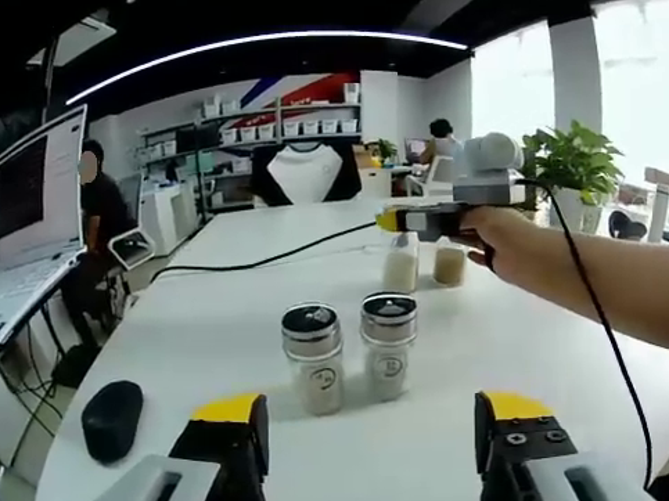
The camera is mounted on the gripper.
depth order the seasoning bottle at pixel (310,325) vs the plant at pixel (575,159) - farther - The plant.
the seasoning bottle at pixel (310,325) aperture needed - 4.0 cm.
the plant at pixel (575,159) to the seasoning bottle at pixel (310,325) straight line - 95.7 cm.
